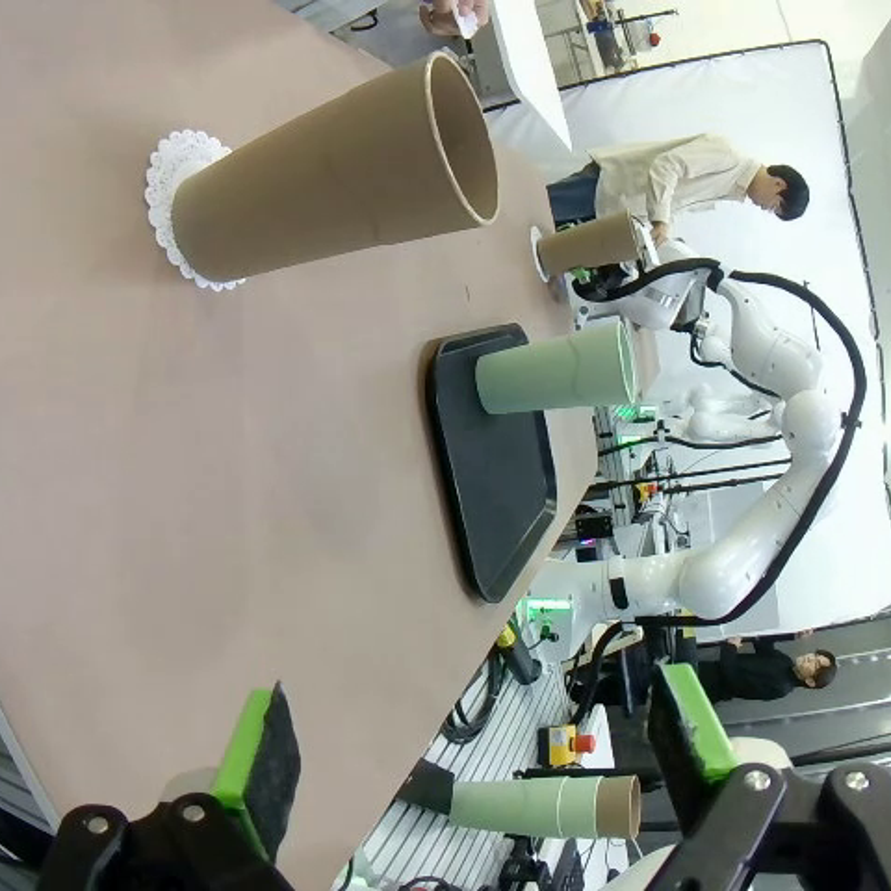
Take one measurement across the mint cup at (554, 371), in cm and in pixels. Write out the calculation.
Actual size ≈ 6.8 cm
Edges: (552, 340), (558, 407)
Size in the image = √((558 - 552)² + (407 - 340)²) = 67 px
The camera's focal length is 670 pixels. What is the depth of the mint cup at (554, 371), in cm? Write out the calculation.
Distance from the camera = focal length × actual size / size in the image = 670 × 6.8 / 67 = 68.0 cm
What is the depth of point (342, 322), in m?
0.47
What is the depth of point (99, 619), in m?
0.25
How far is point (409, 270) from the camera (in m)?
0.59
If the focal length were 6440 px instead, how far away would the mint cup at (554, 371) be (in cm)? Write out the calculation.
Distance from the camera = focal length × actual size / size in the image = 6440 × 6.8 / 67 = 653.6 cm
